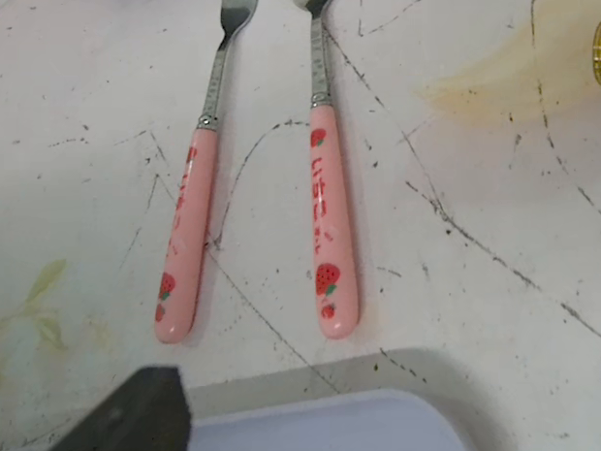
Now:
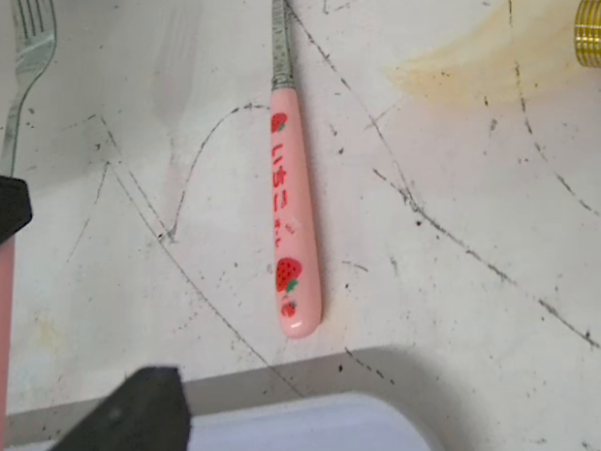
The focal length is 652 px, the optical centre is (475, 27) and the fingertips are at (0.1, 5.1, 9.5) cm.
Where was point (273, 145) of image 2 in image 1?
[312, 158]
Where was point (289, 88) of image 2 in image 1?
[327, 106]
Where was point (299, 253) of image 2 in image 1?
[337, 260]
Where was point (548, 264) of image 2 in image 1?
[569, 270]
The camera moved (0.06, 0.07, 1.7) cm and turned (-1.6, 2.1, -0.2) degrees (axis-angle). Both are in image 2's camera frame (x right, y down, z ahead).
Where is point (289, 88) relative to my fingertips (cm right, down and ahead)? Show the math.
Same point in image 1: (327, 106)
Lens distortion: small
Without the rotation = (327, 106) rotated by (1.6, -2.1, 0.2) degrees = (302, 88)
Shift in x = 302 − 289 = 13 px
Pixels from centre = 302 − 475 = -173 px
Depth = (focal length × move right − pixels from centre × move ahead) / shift = (652 × 0.06 − (-173) × 1.7) / 13 = (39.12 − (-294.1)) / 13 = 333.22 / 13 = 25.6 cm
Right of the camera ≈ -7.3 cm
Down from the camera ≈ 2.2 cm
From the fingertips = (right, down, depth) − fingertips = (-7.3, 2.2, 25.6) − (0.1, 5.1, 9.5) = (-7.4, -2.9, 16.1) cm
If I closed now, would that point be between the fingertips? no
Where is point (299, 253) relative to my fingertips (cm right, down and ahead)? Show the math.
Same point in image 1: (337, 260)
Lens distortion: small, but non-square pixels can throw off triangulation
Estimated depth ≈ 22.1 cm
Right of the camera ≈ -6.0 cm
Down from the camera ≈ 7.1 cm
From the fingertips = (right, down, depth) − fingertips = (-6.0, 7.1, 22.1) − (0.1, 5.1, 9.5) = (-6.1, 2.0, 12.6) cm
If I closed now, would that point be between the fingertips? no
